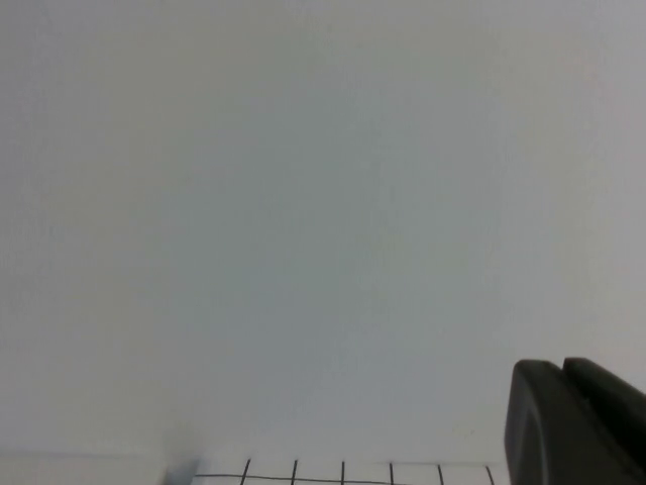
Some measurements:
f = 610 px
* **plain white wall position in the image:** (x=304, y=202)
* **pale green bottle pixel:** Not in the image
